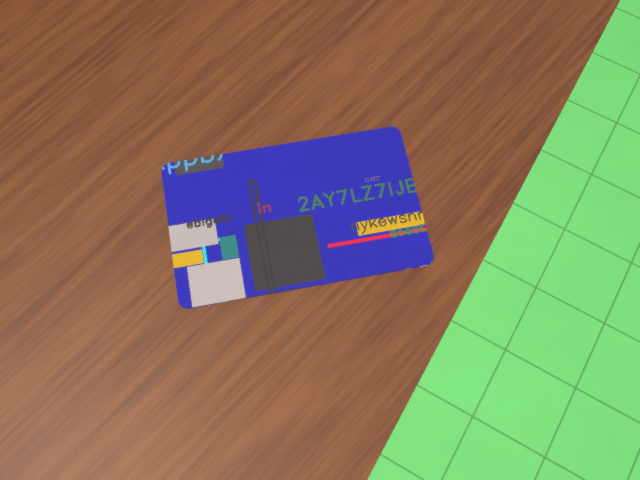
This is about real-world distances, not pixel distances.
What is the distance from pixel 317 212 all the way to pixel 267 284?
3.1 cm

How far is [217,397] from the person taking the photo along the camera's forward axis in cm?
23.0

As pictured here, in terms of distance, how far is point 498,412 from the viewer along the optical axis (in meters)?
0.23

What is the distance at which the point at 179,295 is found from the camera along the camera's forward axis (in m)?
0.24

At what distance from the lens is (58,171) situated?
25.8cm

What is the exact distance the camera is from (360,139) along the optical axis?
264mm

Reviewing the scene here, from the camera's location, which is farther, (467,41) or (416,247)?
(467,41)

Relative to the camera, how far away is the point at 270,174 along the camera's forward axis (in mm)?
258

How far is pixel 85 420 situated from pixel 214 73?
131mm

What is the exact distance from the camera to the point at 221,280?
9.58 inches

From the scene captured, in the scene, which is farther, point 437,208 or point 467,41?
point 467,41

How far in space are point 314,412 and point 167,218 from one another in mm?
82

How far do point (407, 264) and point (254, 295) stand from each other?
0.05m

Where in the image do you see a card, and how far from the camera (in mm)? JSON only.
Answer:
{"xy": [293, 217], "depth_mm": 252}

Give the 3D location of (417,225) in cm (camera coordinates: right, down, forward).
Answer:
(3.3, -0.5, 25.2)

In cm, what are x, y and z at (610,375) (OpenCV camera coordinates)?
(9.2, 4.3, 23.4)

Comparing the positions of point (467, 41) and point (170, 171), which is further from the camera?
point (467, 41)

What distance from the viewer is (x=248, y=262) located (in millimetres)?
246
